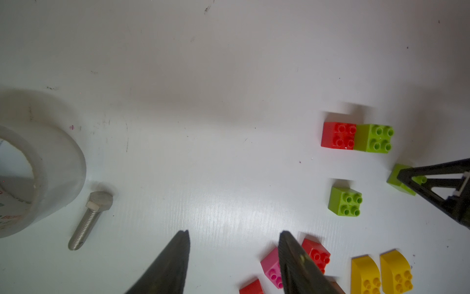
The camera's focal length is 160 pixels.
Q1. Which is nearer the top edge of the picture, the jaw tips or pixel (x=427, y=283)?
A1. the jaw tips

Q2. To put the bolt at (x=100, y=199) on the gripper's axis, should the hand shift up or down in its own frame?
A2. down

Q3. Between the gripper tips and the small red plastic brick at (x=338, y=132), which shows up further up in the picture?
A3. the small red plastic brick at (x=338, y=132)

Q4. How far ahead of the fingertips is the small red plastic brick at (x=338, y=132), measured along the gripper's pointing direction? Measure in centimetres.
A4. 13.2 centimetres

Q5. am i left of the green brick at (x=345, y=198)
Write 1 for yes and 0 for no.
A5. 1

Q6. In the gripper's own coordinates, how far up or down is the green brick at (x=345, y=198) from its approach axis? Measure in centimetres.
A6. down 6.8 centimetres

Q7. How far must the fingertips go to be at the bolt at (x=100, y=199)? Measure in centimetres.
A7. 16.8 centimetres

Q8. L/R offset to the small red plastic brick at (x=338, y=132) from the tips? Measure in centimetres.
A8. right 13.3 centimetres

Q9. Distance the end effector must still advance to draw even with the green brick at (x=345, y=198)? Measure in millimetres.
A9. 103 millimetres

